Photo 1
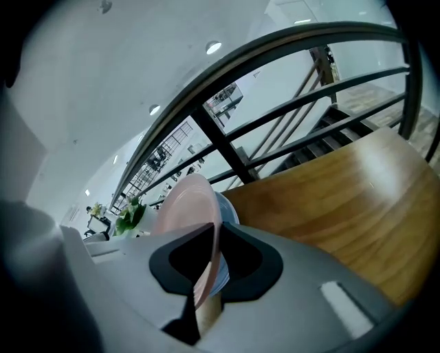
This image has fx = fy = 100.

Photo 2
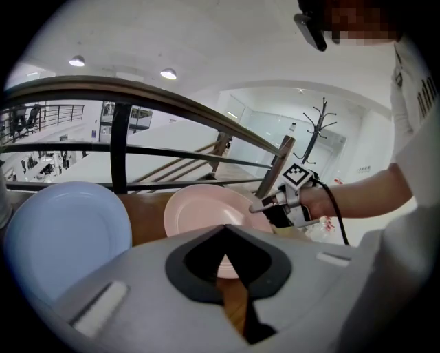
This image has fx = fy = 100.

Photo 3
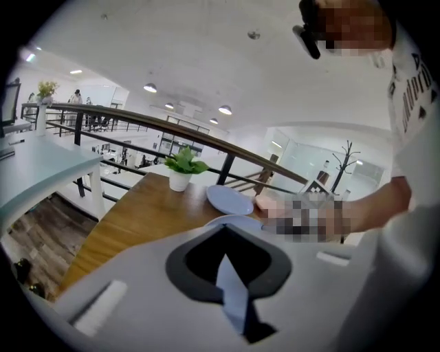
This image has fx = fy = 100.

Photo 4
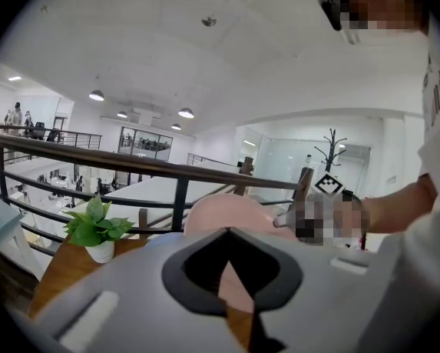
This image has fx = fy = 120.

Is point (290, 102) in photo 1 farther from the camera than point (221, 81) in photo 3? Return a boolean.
false
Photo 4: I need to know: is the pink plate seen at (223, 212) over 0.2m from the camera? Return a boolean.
true
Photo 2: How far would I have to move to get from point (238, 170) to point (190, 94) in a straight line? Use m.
around 3.401m
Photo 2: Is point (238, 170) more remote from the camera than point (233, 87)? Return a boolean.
true
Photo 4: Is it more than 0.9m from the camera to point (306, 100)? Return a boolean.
true
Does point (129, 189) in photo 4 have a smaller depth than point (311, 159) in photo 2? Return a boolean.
true
